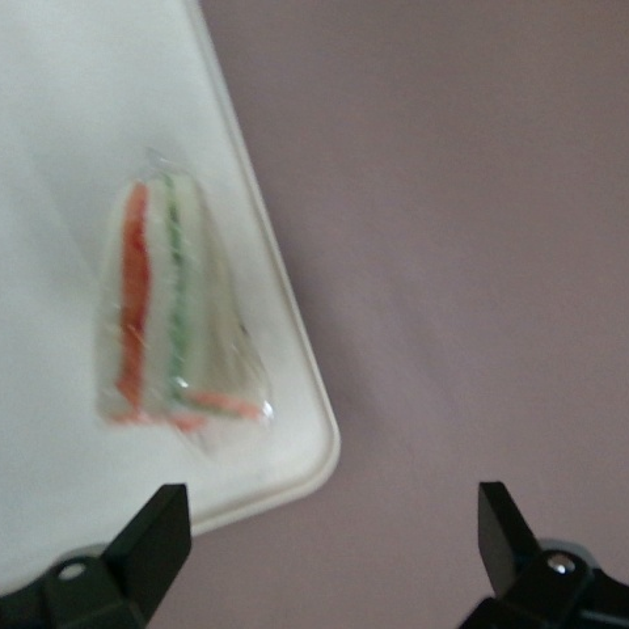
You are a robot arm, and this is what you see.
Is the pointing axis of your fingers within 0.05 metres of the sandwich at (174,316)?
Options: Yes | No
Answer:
No
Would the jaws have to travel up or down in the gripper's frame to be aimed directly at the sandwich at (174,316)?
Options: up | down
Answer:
up
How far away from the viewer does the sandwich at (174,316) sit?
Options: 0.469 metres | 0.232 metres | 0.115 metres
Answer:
0.232 metres
